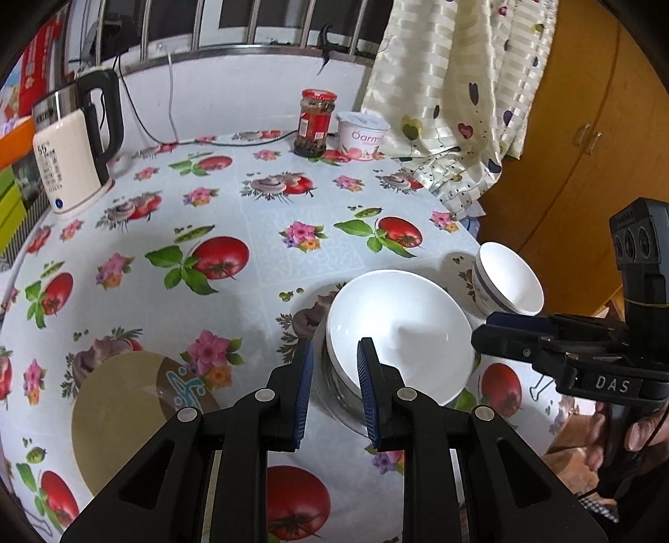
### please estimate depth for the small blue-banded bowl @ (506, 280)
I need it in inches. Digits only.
11.6

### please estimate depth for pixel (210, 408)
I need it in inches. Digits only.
5.7

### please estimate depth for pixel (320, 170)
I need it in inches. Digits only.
17.3

